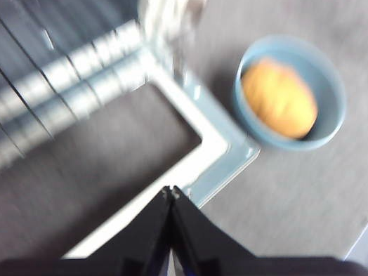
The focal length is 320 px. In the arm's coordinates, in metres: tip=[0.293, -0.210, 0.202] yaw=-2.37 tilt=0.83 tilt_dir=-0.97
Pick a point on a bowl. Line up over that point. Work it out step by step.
Bowl: at (331, 82)
Spot straight below the gripper: (134, 255)
Error right in the image: about 0.204 m
Error up in the image: about 0.175 m
Image right, in the arm's axes = (cos(yaw), sin(yaw)) = (cos(-2.37), sin(-2.37)) = (-0.717, -0.697)
Image up, in the arm's axes = (-sin(yaw), cos(yaw)) = (0.697, -0.717)
Move = error right * image right + error up * image up = 0.204 * (-0.717, -0.697) + 0.175 * (0.697, -0.717) = (-0.024, -0.268) m
Target = tip + move = (0.293, -0.210) + (-0.024, -0.268) = (0.269, -0.478) m
Distance to move = sqrt((-0.024)^2 + (-0.268)^2) = 0.269 m
Lined up before the move (within 0.02 m)? 0.269 >= 0.02, so no
